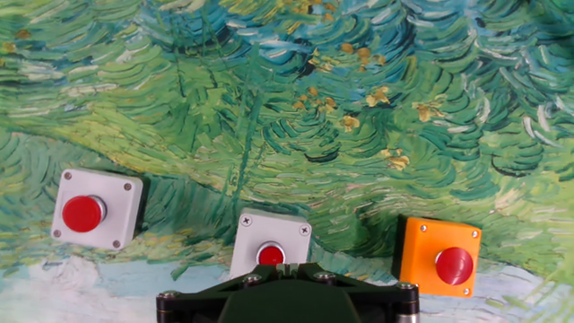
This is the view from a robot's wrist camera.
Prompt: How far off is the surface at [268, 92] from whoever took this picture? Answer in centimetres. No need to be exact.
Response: About 48 cm

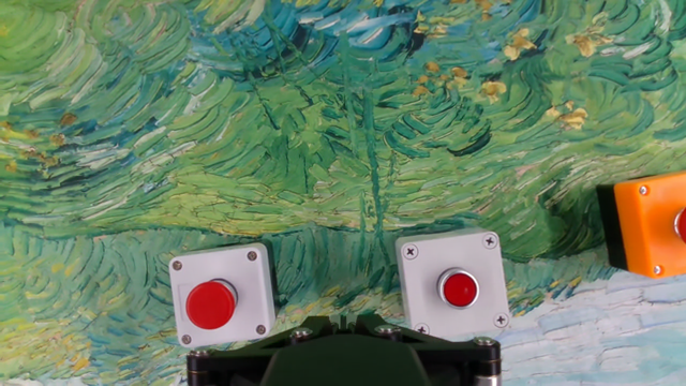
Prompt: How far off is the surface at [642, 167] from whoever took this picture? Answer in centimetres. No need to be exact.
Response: About 44 cm

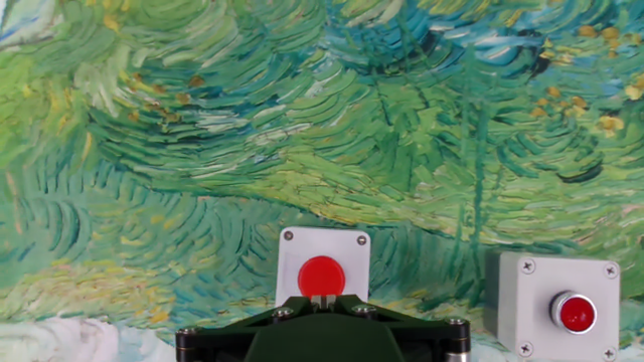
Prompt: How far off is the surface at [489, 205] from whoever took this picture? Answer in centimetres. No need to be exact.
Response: About 42 cm

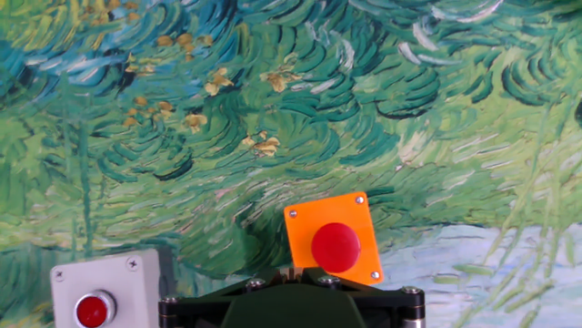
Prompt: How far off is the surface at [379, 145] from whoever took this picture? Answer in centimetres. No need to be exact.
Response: About 42 cm

